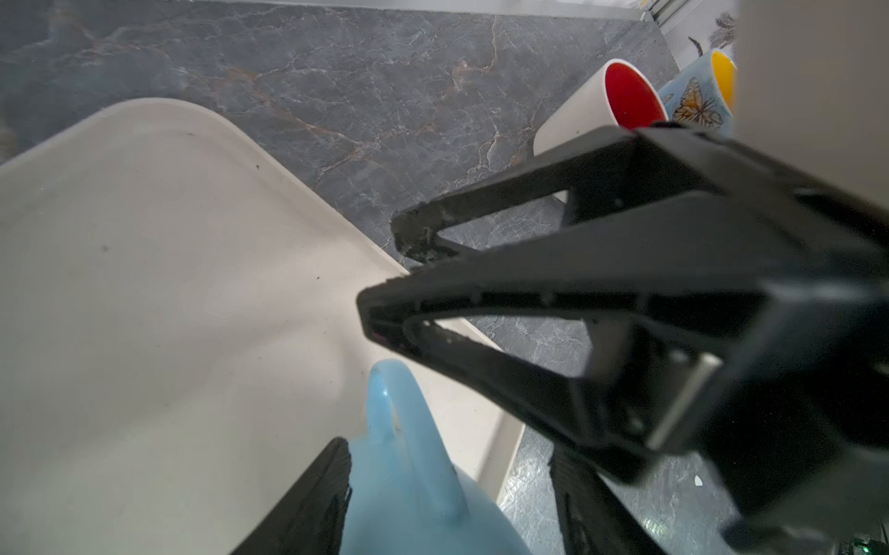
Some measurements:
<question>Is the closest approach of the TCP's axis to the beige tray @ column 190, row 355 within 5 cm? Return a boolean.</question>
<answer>False</answer>
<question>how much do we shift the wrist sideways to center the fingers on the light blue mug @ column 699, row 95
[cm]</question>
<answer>Right 19.4 cm</answer>
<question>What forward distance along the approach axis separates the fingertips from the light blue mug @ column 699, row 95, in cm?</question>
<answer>~21.1 cm</answer>
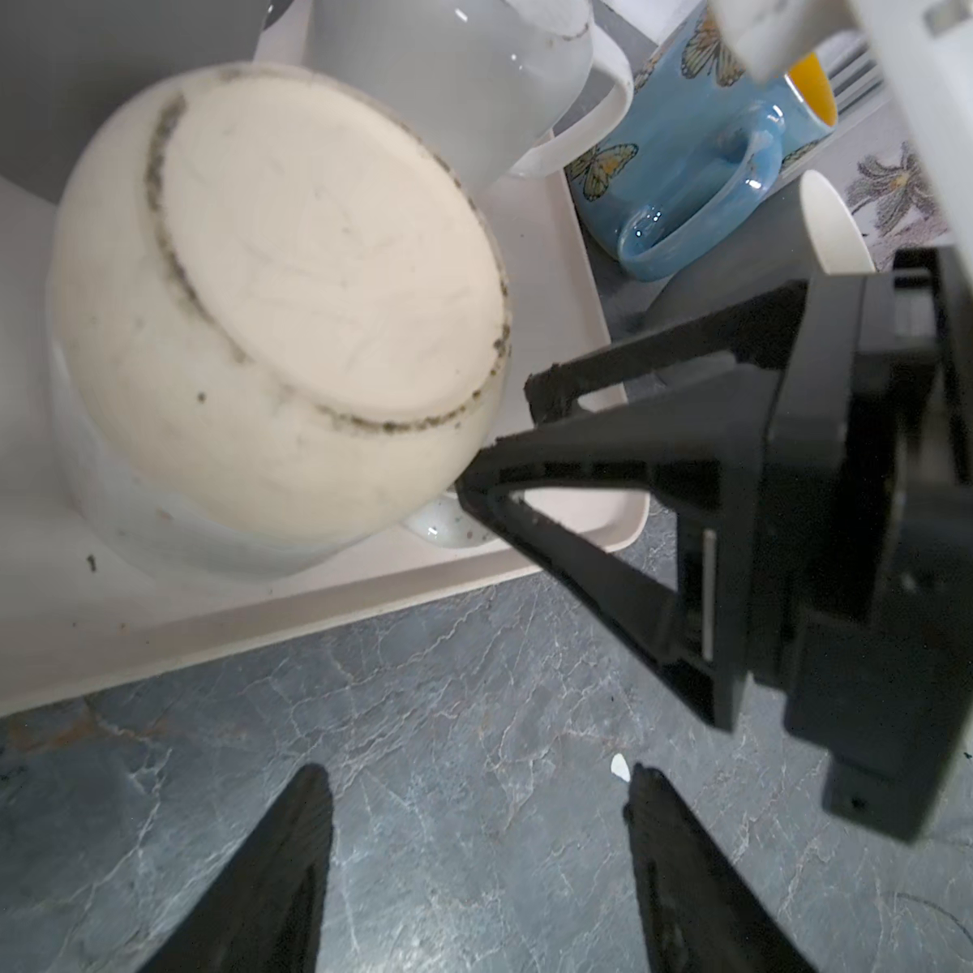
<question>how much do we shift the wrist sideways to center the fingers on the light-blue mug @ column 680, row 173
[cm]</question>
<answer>Right 10.2 cm</answer>
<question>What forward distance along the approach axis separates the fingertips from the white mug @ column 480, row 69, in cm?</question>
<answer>~13.7 cm</answer>
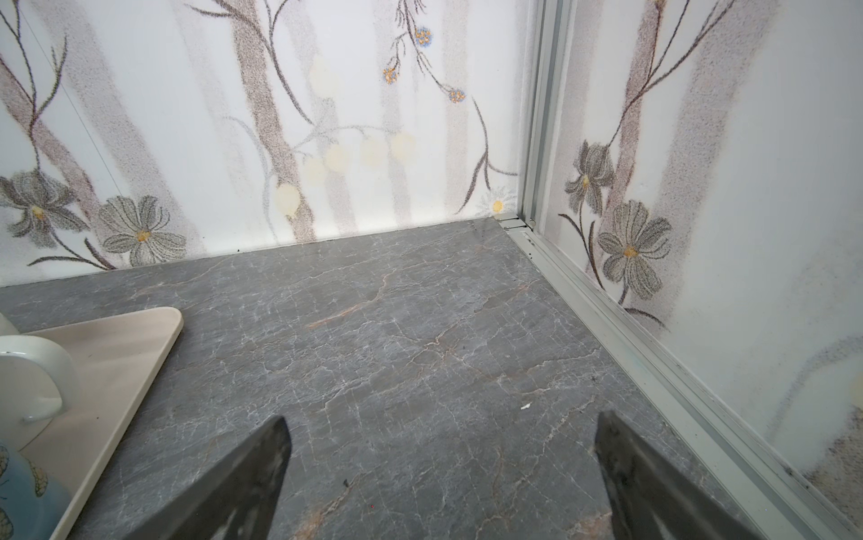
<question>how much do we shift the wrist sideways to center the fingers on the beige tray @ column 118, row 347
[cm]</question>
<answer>Left 31.0 cm</answer>
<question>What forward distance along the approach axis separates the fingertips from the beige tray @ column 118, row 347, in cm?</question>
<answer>~16.8 cm</answer>
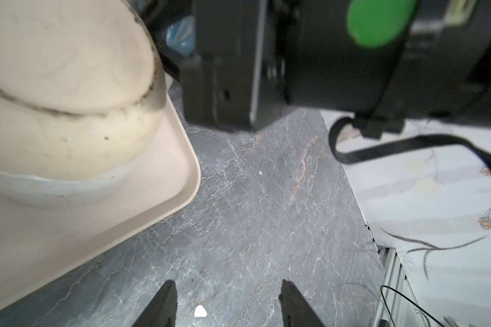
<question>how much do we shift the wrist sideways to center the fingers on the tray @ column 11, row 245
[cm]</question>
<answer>Left 12.5 cm</answer>
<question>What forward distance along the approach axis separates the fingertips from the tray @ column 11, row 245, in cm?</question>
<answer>~2.5 cm</answer>
